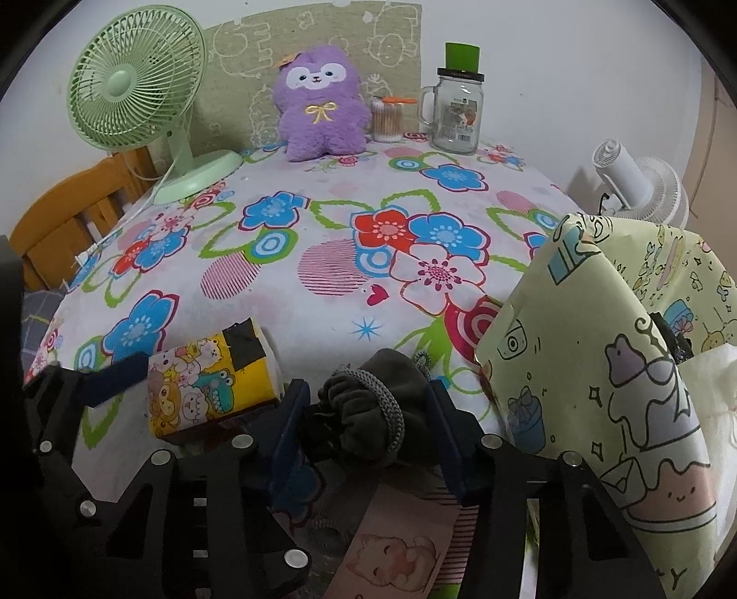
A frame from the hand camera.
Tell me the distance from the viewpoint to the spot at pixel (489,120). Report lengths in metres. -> roughly 0.44 metres
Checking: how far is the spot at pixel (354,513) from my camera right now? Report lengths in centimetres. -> roughly 10 centimetres
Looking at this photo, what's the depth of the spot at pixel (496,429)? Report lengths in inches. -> roughly 5 inches
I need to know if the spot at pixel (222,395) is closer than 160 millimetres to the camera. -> yes
